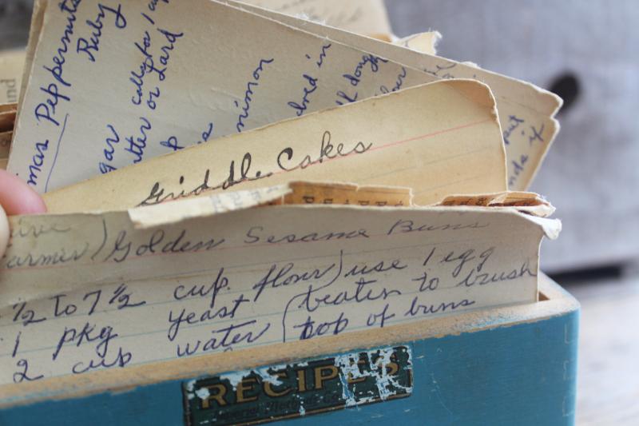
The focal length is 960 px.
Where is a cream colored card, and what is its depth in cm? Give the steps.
Pixel: (329, 150)
Edge pixels: (45, 195), (498, 128)
Span in the image = √((498 - 45)² + (195 - 128)²) = 458 px
True span ≈ 10.8 cm
Depth = focal length · true span / span in the image = 960 · 10.8 / 458 = 22.6 cm
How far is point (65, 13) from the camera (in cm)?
21.4
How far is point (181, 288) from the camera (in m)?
0.21
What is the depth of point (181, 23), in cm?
22.1
